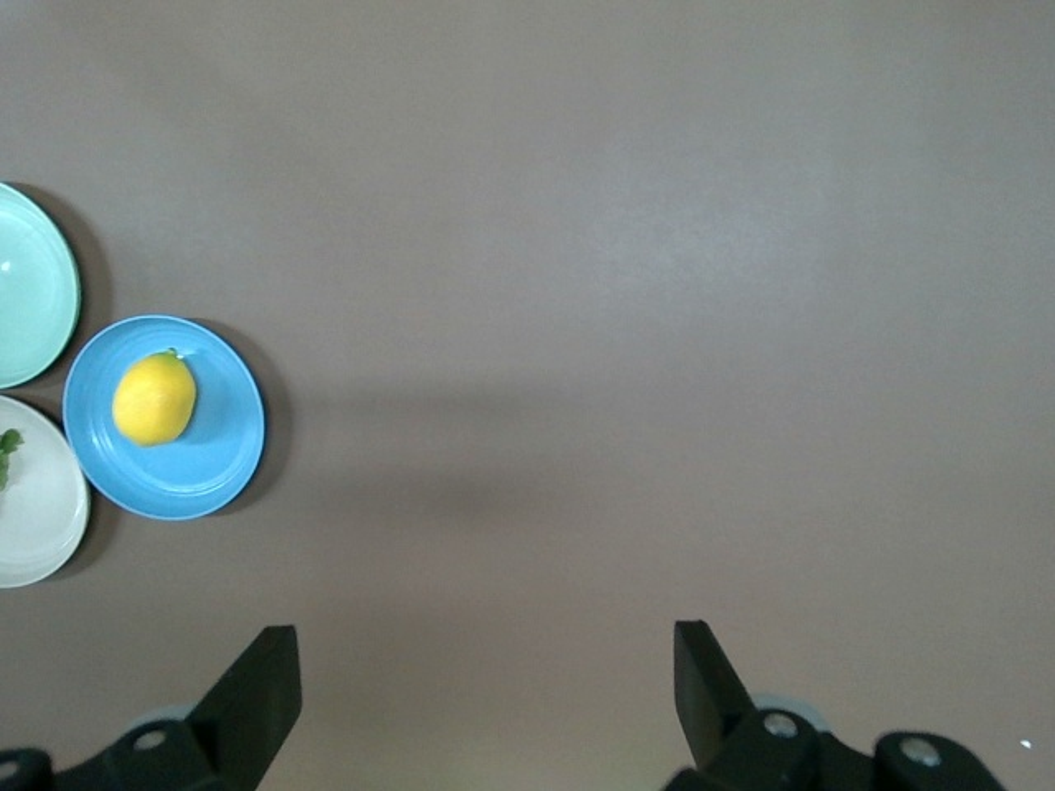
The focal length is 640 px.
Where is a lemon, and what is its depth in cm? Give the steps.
Pixel: (155, 394)
Endpoints: (135, 364), (173, 439)
Size in the image = sqrt((173 - 135)^2 + (439 - 364)^2) = 84 px
True size ≈ 7.5 cm
Depth = focal length * true size / size in the image = 640 * 7.5 / 84 = 57.1 cm
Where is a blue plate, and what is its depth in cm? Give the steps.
Pixel: (185, 478)
Endpoints: (120, 322), (209, 512)
Size in the image = sqrt((209 - 120)^2 + (512 - 322)^2) = 210 px
True size ≈ 19.9 cm
Depth = focal length * true size / size in the image = 640 * 19.9 / 210 = 60.6 cm
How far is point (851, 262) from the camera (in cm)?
55.9
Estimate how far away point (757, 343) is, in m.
0.57
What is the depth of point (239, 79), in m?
0.57
